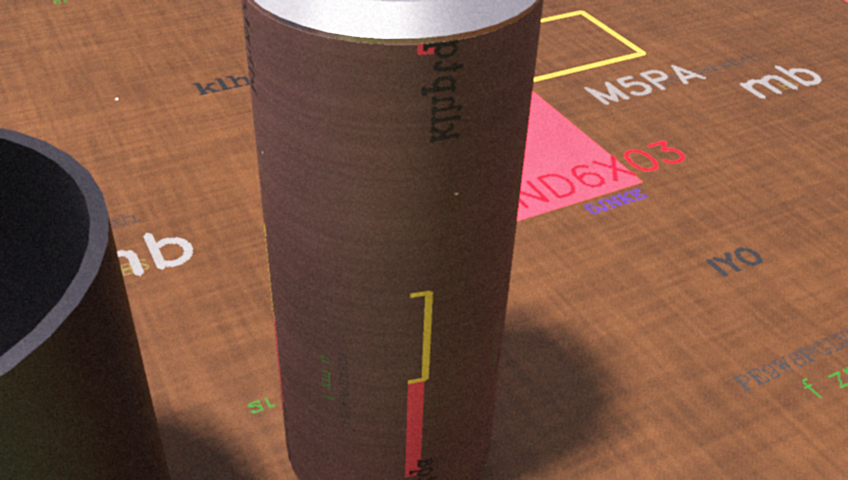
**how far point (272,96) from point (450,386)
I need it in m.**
0.074 m

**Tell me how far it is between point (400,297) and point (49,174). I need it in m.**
0.069 m

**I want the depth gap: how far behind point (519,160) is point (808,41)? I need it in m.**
0.266 m

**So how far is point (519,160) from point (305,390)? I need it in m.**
0.070 m

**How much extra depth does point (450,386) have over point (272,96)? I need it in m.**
0.037 m

